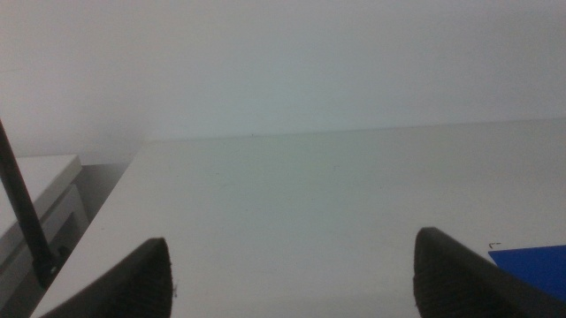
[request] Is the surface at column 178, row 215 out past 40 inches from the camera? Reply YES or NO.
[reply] NO
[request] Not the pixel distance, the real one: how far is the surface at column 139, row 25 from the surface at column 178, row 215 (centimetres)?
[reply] ~29.4 centimetres
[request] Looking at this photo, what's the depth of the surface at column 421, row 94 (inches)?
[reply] ~24.9 inches
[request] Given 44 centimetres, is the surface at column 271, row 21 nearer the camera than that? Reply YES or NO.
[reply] NO
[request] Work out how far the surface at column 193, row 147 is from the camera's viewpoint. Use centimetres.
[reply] ~64.0 centimetres
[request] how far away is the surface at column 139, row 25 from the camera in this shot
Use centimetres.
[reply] ~57.7 centimetres
